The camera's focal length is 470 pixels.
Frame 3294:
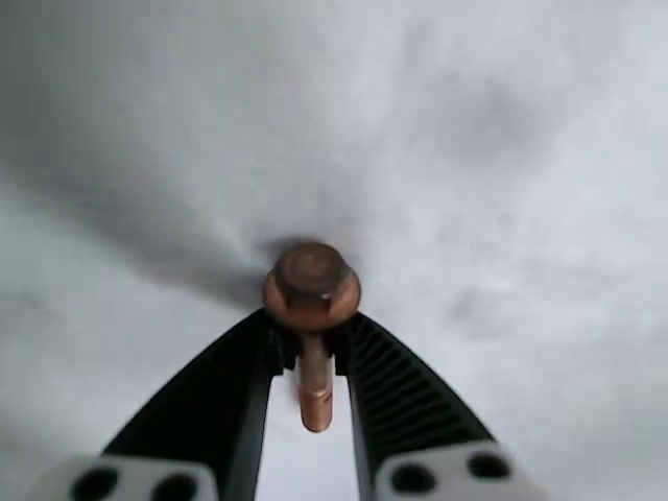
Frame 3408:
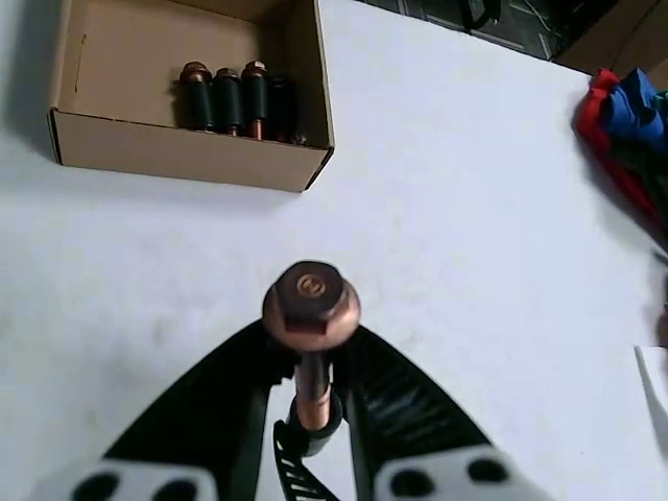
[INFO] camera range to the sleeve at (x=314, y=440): 15.3 centimeters
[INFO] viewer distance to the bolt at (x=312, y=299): 11.2 centimeters
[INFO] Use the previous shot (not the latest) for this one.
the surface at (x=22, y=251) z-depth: 12.5 centimeters
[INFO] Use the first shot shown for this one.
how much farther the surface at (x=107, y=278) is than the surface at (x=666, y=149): 2.3 centimeters
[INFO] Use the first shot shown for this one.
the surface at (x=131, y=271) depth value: 13.1 centimeters
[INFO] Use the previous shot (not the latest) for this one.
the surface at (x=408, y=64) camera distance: 9.5 centimeters
